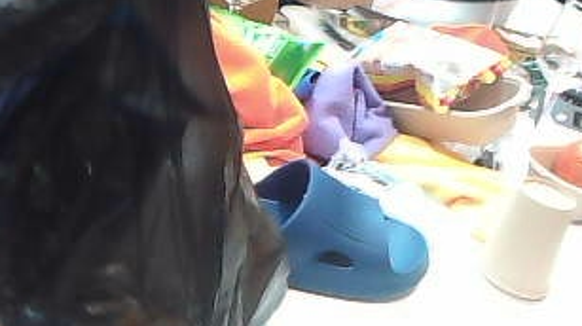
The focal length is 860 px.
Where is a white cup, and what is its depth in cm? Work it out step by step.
Pixel: (526, 237)
Endpoints: (507, 295), (546, 184)
Span in pixels = √((546 - 507)² + (295 - 184)²) = 118 px
Actual span ≈ 11.2 cm
Distance = focal length × actual span / span in pixels = 860 × 11.2 / 118 = 81.6 cm
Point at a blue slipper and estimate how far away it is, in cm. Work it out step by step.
Pixel: (345, 230)
Endpoints: (303, 291), (363, 192)
Span in pixels = √((363 - 303)² + (291 - 192)²) = 116 px
Actual span ≈ 10.4 cm
Distance = focal length × actual span / span in pixels = 860 × 10.4 / 116 = 77.1 cm
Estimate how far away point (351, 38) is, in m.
1.197
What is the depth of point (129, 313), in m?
0.427
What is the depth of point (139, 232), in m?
0.424
